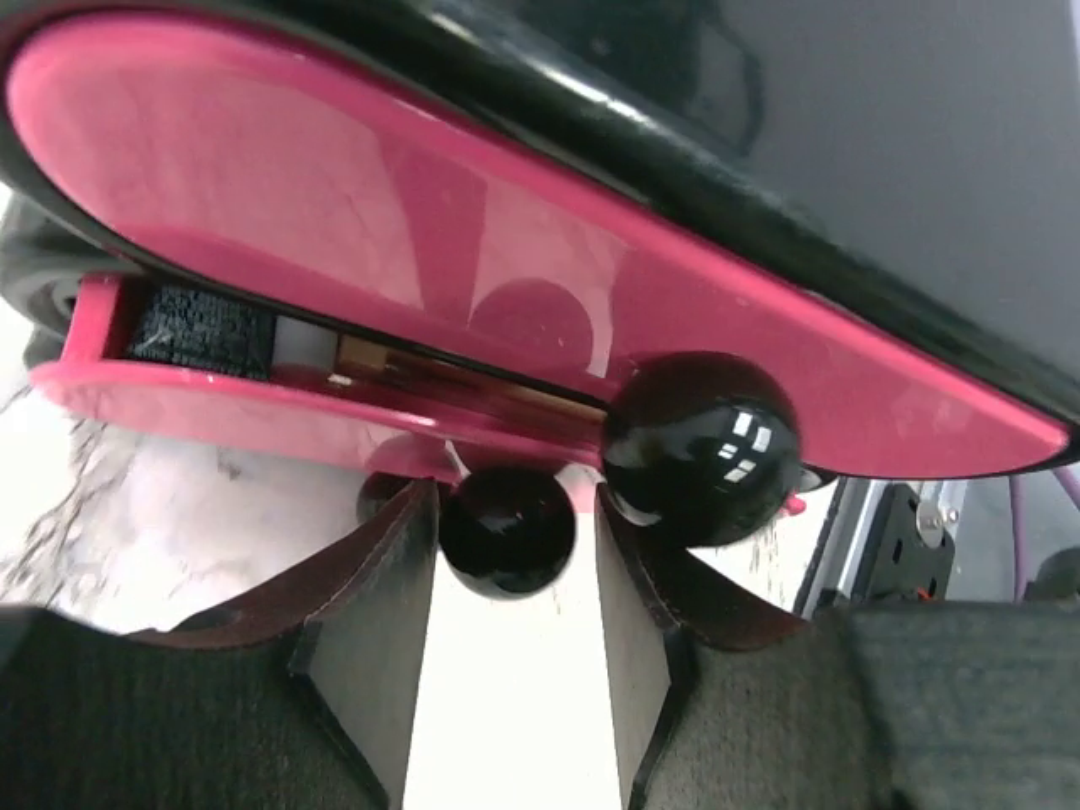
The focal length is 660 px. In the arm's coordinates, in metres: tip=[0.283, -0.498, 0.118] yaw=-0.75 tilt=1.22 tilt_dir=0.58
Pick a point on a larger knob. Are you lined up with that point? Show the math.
Larger knob: pixel (701, 448)
Where the gripper would land if lowered straight down: (515, 496)
Error right in the picture ~ -0.006 m, ignoring height (the point only appears right of the landing spot because of the viewpoint)
Error up in the picture ~ -0.001 m
Picture right, in the arm's axes = (cos(yaw), sin(yaw)) = (cos(-0.75), sin(-0.75)) = (0.732, -0.682)
Picture up, in the arm's axes = (-sin(yaw), cos(yaw)) = (0.682, 0.732)
Move = error right * picture right + error up * picture up = -0.006 * (0.732, -0.682) + (-0.001) * (0.682, 0.732) = (-0.005, 0.003) m
Goal = tip + move = (0.283, -0.498) + (-0.005, 0.003) = (0.278, -0.495) m
Distance to move = sqrt((-0.005)**2 + 0.003**2) = 0.006 m
Lined up (within 0.02 m)? 0.006 < 0.02, so yes
